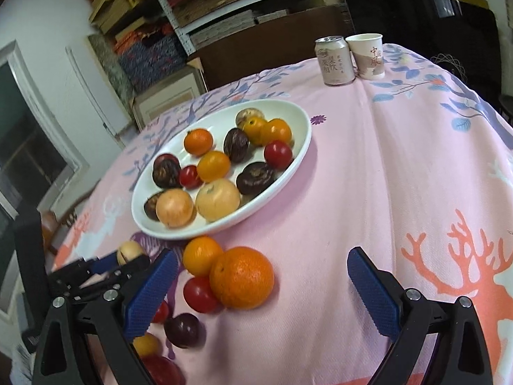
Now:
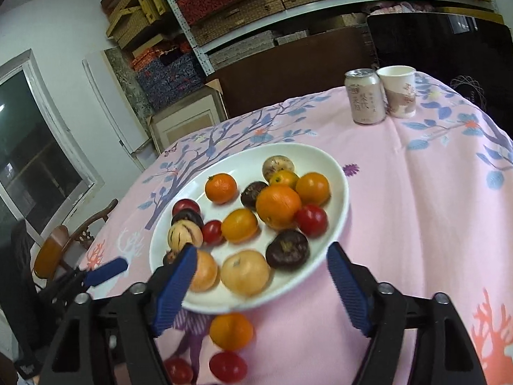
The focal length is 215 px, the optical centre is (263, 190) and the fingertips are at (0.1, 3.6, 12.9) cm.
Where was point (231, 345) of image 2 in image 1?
[204, 269]
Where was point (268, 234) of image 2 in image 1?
[238, 168]
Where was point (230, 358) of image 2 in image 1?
[203, 281]
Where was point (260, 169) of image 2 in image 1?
[233, 121]
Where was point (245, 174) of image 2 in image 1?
[221, 129]
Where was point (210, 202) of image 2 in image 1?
[189, 155]
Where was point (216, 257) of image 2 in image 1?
[192, 195]
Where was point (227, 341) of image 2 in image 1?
[200, 266]
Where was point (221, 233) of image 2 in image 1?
[197, 174]
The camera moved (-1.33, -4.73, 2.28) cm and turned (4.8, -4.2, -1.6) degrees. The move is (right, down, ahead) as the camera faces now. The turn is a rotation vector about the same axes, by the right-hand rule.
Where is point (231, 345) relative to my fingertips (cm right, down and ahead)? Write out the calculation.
Same point in image 1: (204, 269)
Lens distortion: too large to triangulate
Depth by eye: about 13.5 cm
Right of the camera: about -2.5 cm
Down from the camera: about 12.2 cm
From the fingertips = (right, down, depth) - fingertips = (-2.5, 12.2, 13.5) - (0.1, 3.6, 12.9) = (-2.6, 8.6, 0.6) cm
Between the fingers? no
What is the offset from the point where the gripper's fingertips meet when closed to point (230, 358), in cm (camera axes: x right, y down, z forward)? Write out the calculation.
Same point in image 1: (203, 281)
Lens distortion: too large to triangulate
Depth by eye: about 12.7 cm
Right of the camera: about -2.6 cm
Down from the camera: about 13.0 cm
From the fingertips = (right, down, depth) - fingertips = (-2.6, 13.0, 12.7) - (0.1, 3.6, 12.9) = (-2.7, 9.4, -0.2) cm
Between the fingers? no
